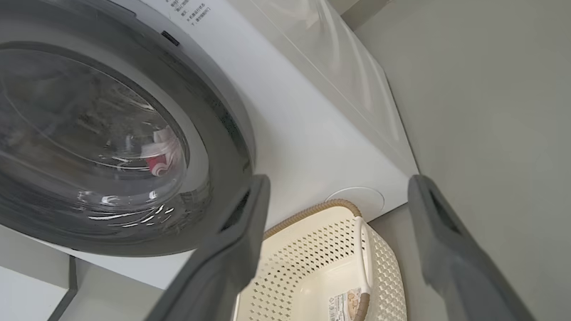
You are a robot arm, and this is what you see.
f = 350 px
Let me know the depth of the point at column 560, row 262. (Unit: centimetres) 38
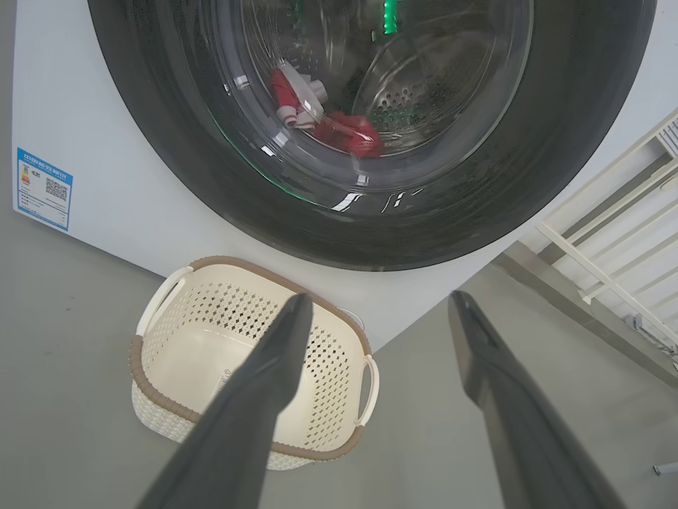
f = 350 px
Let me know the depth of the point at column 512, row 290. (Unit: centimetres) 129
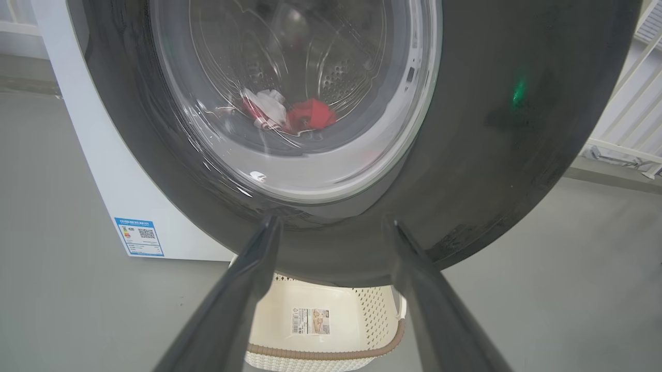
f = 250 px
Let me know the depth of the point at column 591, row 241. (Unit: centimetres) 90
